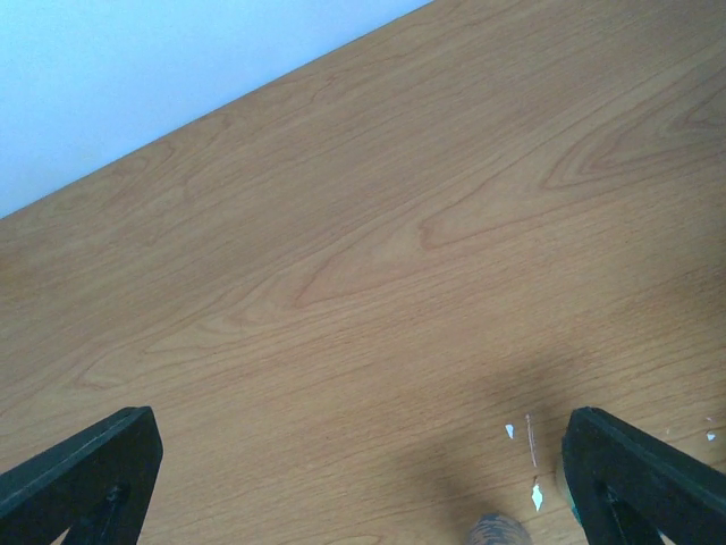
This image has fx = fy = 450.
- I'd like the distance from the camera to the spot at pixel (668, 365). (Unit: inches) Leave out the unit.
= 10.2
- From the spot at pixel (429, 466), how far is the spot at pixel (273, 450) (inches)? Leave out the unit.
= 4.2
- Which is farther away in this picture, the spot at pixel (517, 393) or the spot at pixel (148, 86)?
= spot at pixel (148, 86)
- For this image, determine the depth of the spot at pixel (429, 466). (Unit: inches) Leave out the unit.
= 10.9
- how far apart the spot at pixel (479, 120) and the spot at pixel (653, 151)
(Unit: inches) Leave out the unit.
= 4.7
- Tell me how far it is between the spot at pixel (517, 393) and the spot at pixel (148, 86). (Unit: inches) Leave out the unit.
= 14.9
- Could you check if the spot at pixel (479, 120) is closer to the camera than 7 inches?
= Nope.
